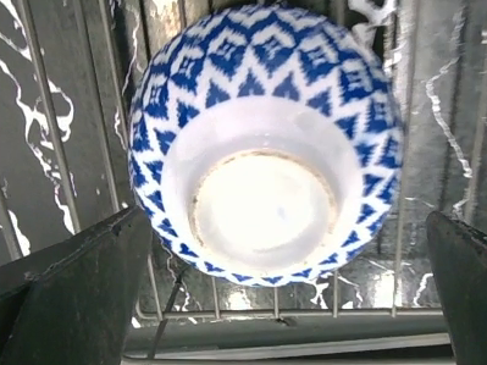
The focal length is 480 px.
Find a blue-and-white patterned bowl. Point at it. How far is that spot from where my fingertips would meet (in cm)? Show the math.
Where the fingertips would meet: pixel (289, 222), depth ≈ 14.9 cm
Blue-and-white patterned bowl: pixel (265, 155), depth ≈ 14.6 cm
Forward = object depth - fingertip depth = 14.6 - 14.9 = -0.3 cm
Right of the fingertips ≈ -0.7 cm
Down from the fingertips ≈ -2.1 cm
Distance = √(forward² + right² + down²) = √((-0.3)² + (-0.7)² + (-2.1)²) = 2.2 cm
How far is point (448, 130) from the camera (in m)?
0.23
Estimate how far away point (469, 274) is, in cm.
11.6
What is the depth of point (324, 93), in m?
0.15
